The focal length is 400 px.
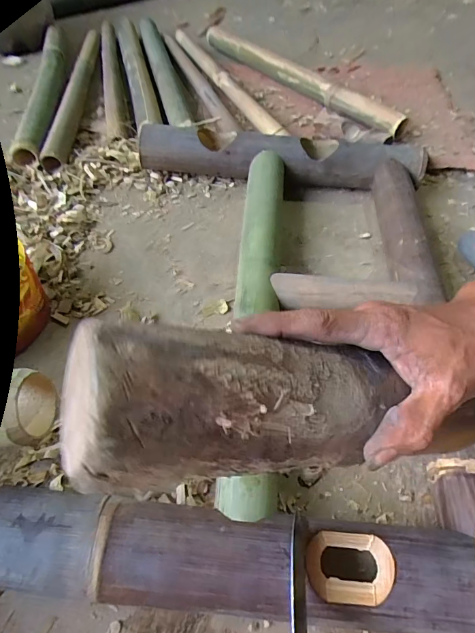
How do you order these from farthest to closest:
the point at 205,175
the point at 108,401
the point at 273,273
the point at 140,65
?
1. the point at 140,65
2. the point at 205,175
3. the point at 273,273
4. the point at 108,401

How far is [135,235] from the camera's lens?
659mm

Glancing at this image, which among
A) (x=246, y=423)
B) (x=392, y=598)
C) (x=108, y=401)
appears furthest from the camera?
(x=392, y=598)

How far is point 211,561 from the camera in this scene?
0.326 meters

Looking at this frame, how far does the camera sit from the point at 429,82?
92.7cm

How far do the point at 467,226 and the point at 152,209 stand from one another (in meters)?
0.537

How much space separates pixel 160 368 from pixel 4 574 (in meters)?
0.292

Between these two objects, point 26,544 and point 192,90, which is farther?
point 192,90

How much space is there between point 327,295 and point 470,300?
0.268 m

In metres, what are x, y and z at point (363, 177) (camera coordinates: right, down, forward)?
(0.216, -0.239, 0.693)

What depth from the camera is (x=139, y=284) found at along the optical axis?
59.7 centimetres

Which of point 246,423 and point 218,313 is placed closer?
point 246,423

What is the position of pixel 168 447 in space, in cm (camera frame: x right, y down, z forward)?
(-2.8, 5.3, 16.3)

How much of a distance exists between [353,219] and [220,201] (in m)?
0.234

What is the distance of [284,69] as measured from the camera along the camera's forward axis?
0.963m

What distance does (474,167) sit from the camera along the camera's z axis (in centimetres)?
74.5

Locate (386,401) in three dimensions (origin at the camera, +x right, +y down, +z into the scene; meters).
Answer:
(0.078, 0.045, 0.211)

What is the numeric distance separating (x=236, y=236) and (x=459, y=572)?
509 millimetres

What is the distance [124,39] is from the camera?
108.8 centimetres

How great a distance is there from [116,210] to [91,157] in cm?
14.4

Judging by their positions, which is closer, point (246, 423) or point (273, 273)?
point (246, 423)

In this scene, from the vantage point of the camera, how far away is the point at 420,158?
661 millimetres

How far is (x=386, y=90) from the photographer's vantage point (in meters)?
0.927
